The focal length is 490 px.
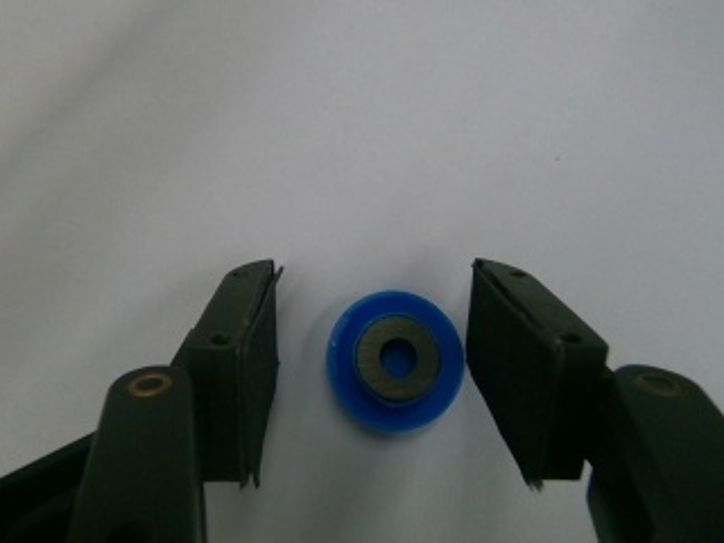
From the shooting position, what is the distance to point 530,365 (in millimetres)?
75

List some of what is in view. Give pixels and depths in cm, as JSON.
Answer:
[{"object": "dark grey inner washer", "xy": [397, 360], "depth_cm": 11.1}]

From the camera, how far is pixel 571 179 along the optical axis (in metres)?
0.135

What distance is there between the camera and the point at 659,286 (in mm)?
131

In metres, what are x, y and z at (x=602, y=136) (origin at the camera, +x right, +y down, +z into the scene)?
(0.066, -0.037, 0.140)

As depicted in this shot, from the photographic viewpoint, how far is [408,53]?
0.136 meters

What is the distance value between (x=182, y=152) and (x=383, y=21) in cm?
6.8

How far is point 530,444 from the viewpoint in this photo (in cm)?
7.6

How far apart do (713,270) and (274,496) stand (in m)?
0.124

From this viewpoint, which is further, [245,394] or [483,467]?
[483,467]

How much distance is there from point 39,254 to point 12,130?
33 mm

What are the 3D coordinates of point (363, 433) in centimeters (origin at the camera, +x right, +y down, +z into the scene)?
(0.0, 3.6, 11.0)

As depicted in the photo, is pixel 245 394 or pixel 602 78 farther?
pixel 602 78

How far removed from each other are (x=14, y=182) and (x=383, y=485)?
0.111 meters

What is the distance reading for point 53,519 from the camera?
0.181 ft

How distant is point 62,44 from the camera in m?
0.120

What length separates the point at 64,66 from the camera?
0.119 meters

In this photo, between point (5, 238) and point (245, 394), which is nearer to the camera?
point (245, 394)
